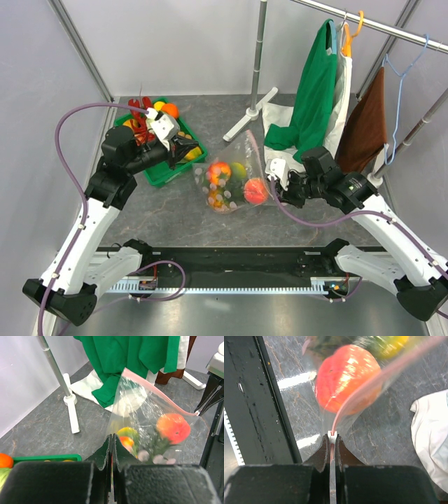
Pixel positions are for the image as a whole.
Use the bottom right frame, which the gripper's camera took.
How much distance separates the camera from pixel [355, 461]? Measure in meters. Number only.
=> 0.081
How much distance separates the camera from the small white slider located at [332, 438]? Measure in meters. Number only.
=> 0.136
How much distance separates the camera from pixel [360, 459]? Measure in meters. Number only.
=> 0.344
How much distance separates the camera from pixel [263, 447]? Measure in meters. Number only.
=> 0.329
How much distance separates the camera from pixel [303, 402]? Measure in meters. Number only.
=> 0.330
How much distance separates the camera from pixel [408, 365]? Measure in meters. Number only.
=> 0.337
